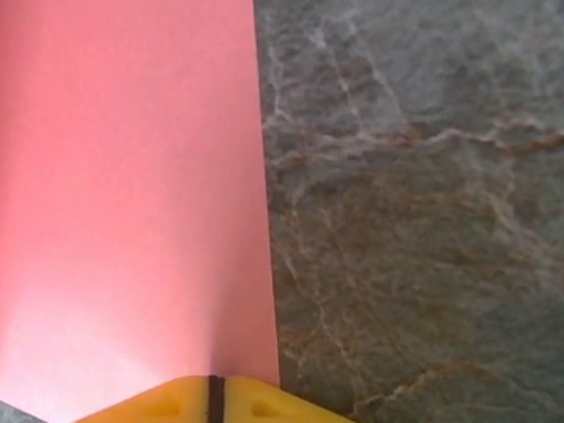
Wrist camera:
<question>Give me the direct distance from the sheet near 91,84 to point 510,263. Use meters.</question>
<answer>0.055 m</answer>
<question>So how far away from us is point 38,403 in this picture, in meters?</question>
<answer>0.122 m</answer>
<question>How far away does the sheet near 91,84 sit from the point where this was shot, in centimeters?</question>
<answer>8.0 cm</answer>
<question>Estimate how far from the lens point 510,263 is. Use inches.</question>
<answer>2.6 in</answer>
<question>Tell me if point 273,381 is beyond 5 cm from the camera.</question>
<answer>yes</answer>
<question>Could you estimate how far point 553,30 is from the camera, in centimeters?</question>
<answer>5.5 cm</answer>
